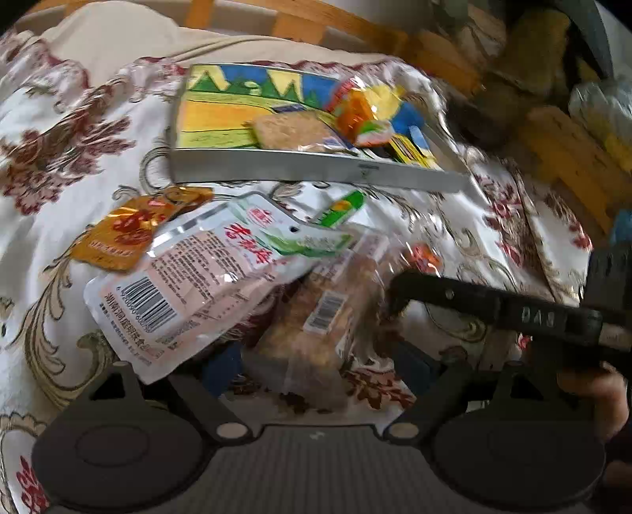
Seen from the camera, the grey tray at (316, 170) lies at a depth of 262 mm.
From the gold-orange packet at (130, 233) to the biscuit pack at (292, 130) it is 199 mm.
The estimated depth of the biscuit pack at (292, 130) from the camera is 281 mm.
